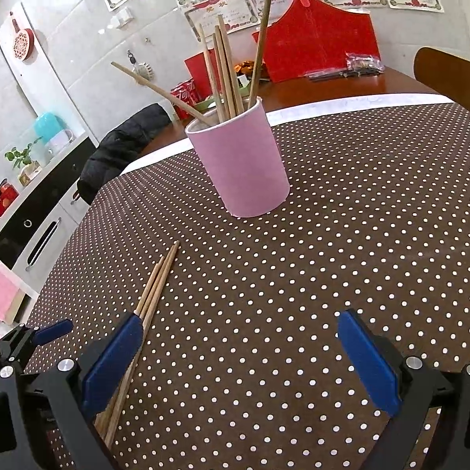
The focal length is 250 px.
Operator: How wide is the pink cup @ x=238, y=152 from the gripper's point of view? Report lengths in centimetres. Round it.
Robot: My estimate is 8 cm.
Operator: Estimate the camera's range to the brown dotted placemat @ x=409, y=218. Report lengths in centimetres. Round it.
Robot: Close to 19 cm.
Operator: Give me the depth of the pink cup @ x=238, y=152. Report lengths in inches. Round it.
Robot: Estimated at 8 in.
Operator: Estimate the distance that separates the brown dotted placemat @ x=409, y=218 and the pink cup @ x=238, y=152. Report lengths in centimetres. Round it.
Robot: About 17 cm, straight-line.
